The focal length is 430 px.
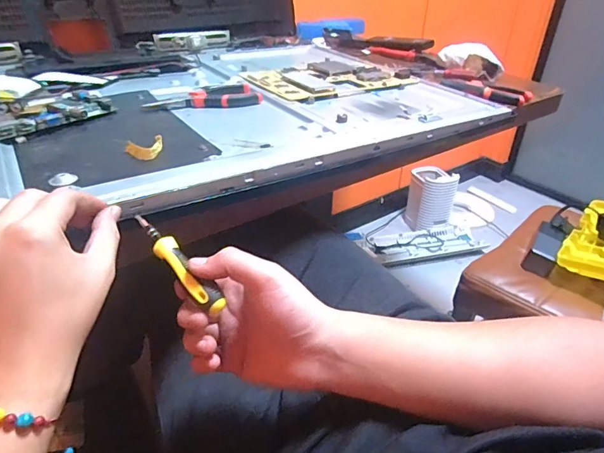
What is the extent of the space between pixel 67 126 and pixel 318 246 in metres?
0.33

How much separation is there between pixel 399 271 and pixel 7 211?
4.141ft

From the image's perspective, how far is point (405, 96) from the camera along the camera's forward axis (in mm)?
684

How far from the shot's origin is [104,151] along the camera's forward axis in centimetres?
46.1

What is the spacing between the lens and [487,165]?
194.2 centimetres

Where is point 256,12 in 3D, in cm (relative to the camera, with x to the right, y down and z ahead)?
(-10.3, -49.1, 98.4)

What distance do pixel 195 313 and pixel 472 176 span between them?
192.3 centimetres

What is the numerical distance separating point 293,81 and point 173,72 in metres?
0.22

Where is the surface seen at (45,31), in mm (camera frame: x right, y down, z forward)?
(-448, -342, 774)

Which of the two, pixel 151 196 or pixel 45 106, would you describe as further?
pixel 45 106

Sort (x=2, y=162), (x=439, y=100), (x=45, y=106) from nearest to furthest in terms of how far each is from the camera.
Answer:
(x=2, y=162), (x=45, y=106), (x=439, y=100)

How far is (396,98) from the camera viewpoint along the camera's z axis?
2.232 feet

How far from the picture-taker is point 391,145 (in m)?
0.51

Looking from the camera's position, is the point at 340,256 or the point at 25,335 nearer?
the point at 25,335

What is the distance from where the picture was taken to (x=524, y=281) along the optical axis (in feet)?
2.55

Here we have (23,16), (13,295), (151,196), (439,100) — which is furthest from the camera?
(23,16)

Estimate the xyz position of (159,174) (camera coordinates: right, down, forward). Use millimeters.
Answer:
(-129, -47, 395)

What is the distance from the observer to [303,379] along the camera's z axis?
321 millimetres

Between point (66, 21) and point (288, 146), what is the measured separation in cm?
58.3

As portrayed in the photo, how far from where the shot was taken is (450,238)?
1.53 metres

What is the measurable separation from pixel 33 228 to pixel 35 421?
0.367ft

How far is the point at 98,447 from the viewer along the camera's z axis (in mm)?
649
